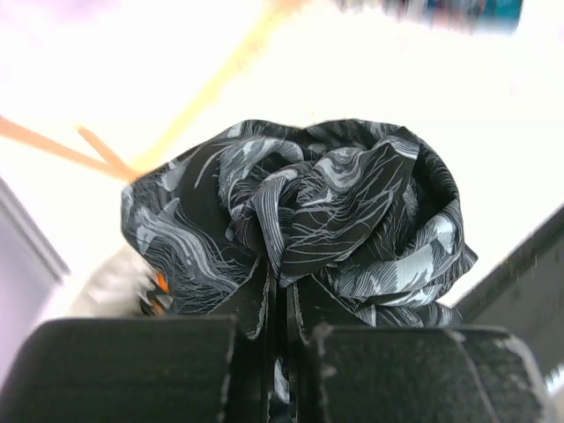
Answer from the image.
Which is closer: point 540,323, point 293,65?
A) point 540,323
B) point 293,65
A
At what distance from the camera does point 274,263 appear?
A) 15.3 cm
B) 10.5 cm
B
How far do you reckon point 493,160 is from point 540,323?
A) 22.6 cm
B) 35.4 cm
A
is point 391,129 behind point 422,68 depth-wise
A) Yes
B) No
B
